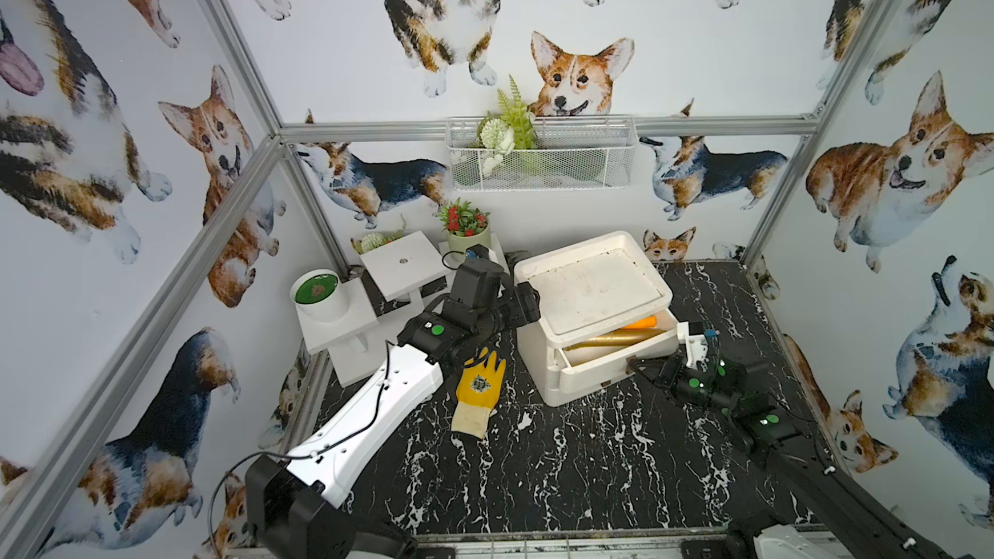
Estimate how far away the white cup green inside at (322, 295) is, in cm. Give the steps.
Opposite edges: (305, 313), (340, 277)
Actual size ≈ 9.8 cm
Size in the image = √((340 - 305)² + (313 - 277)²) = 50 px
Focal length ≈ 430 px
Distance = focal length · actual size / size in the image = 430 · 9.8 / 50 = 84.3 cm
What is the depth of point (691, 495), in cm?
83.7
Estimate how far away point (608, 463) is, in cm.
87.7
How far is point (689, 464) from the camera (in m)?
0.872
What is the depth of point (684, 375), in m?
0.703
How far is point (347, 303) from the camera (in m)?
0.927
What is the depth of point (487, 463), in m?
0.879
